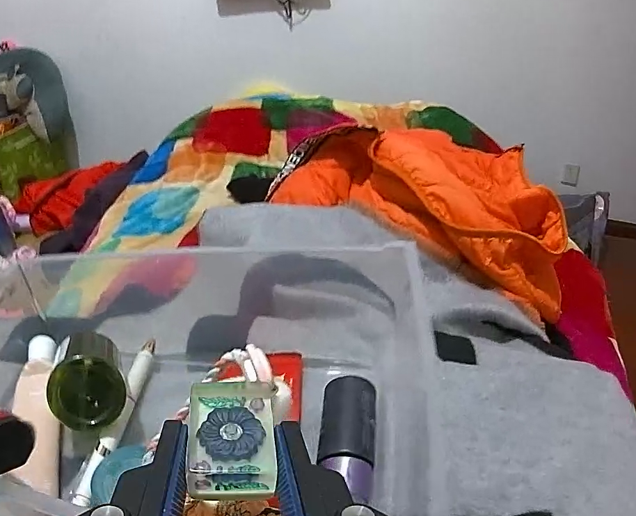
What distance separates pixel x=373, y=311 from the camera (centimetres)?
around 23.3 cm
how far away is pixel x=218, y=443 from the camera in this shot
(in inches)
around 4.3 in
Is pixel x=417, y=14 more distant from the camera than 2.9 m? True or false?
false
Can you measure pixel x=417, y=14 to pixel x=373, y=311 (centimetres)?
around 157.3 cm
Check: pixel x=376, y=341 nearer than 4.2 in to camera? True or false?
false
